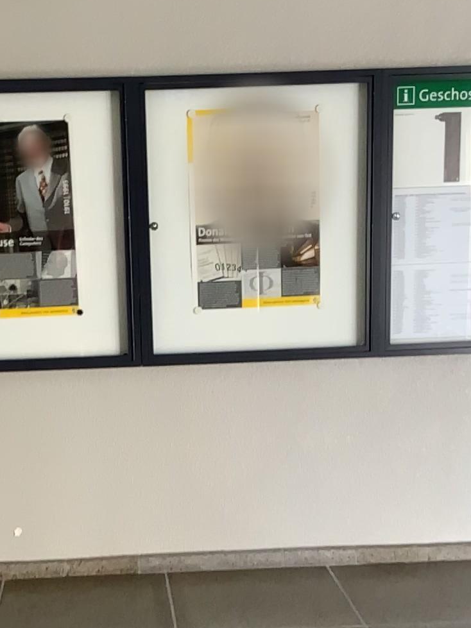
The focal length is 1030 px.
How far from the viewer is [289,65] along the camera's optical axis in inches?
162

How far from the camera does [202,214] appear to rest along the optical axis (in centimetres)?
413

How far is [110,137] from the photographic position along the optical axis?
4.06 metres

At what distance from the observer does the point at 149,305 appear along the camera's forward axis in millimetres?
4143

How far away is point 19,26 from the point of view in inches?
157

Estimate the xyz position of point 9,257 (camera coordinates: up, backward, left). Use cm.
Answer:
(22, -405, 89)

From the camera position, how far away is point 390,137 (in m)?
4.19

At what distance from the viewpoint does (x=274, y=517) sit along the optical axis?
4.31 metres

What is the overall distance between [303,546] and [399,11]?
2.18 meters

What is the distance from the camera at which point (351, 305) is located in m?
4.24

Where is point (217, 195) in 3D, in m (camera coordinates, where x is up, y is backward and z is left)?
(0.47, -4.13, 0.08)

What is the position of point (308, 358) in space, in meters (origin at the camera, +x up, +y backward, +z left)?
(-0.18, -4.25, -0.30)

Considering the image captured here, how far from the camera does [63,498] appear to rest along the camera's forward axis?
418 centimetres
